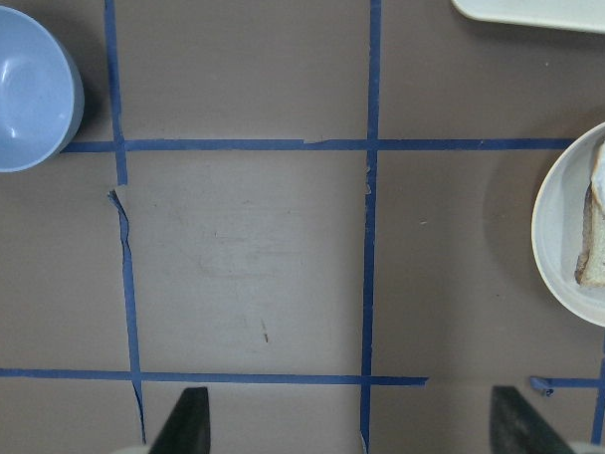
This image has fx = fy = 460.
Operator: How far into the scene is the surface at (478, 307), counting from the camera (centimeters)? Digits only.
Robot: 45.2
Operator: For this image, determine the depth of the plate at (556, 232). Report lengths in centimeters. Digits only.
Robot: 42.9
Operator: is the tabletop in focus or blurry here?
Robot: The tabletop is in focus, with the tape edges showing clearly.
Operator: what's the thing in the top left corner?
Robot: a light blue bowl
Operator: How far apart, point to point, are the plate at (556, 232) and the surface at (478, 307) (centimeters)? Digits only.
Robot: 10.1
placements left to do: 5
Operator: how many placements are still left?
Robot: There are 5 placements left.
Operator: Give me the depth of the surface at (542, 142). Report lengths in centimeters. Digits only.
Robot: 42.3
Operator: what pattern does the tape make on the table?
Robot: a blue grid
